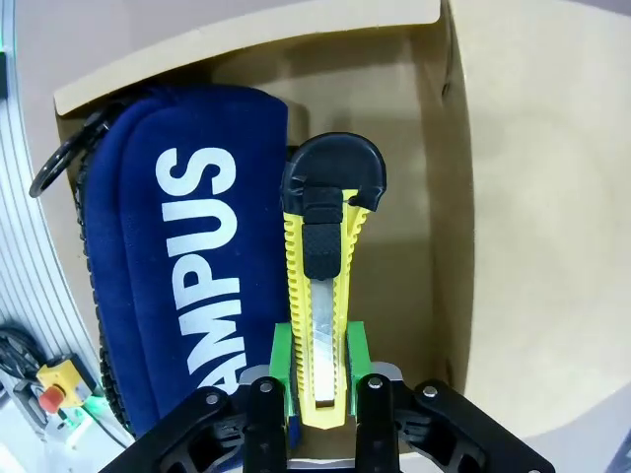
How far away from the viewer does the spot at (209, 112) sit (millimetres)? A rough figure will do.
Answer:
Roughly 142 millimeters
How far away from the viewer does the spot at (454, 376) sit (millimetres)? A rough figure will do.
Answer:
Roughly 186 millimeters
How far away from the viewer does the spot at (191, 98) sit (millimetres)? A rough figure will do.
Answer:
Roughly 138 millimeters
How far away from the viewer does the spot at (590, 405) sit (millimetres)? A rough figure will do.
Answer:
Roughly 172 millimeters
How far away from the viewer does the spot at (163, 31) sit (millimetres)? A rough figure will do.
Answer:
Roughly 192 millimeters
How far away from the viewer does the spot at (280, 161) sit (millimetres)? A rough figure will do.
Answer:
Roughly 165 millimeters
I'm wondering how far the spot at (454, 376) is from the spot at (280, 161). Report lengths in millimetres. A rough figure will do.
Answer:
Roughly 152 millimeters
